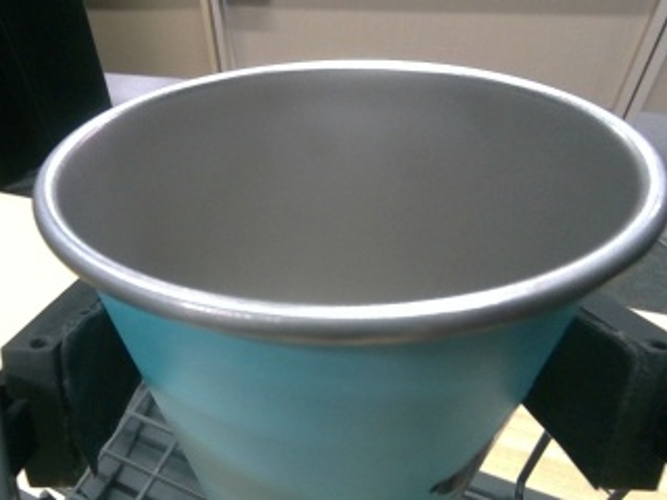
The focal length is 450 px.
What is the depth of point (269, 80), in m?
0.09
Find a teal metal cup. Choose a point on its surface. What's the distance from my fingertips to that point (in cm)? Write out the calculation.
Where the fingertips would meet: pixel (312, 276), depth ≈ 11.2 cm
Teal metal cup: pixel (342, 226), depth ≈ 11.2 cm
Forward = object depth − fingertip depth = 11.2 − 11.2 = 0.0 cm
Right of the fingertips ≈ 0.7 cm
Down from the fingertips ≈ -1.2 cm
Straight-line distance = √(forward² + right² + down²) = √(0.0² + 0.7² + (-1.2)²) = 1.4 cm
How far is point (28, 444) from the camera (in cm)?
6.6
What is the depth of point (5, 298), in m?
0.34
